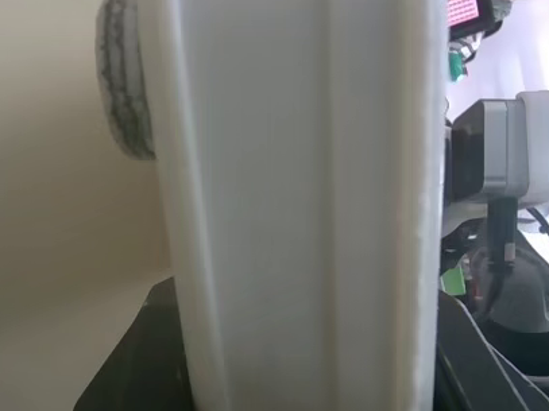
Prompt: what depth is the point at (292, 193) at
Measure in cm.
Response: Roughly 5.7 centimetres from the viewpoint.

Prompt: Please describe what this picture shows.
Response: A pale, smooth object with vertical ridges fills the centre of the view very close to the camera, with dark gripper parts at the lower edge, a plain beige surface on the left, and grey and black equipment on the right.

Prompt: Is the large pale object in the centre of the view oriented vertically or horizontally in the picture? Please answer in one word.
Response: Vertically

Prompt: Next: point (519, 181) or point (116, 371), which is closer to the camera?
Response: Point (116, 371) is in front.

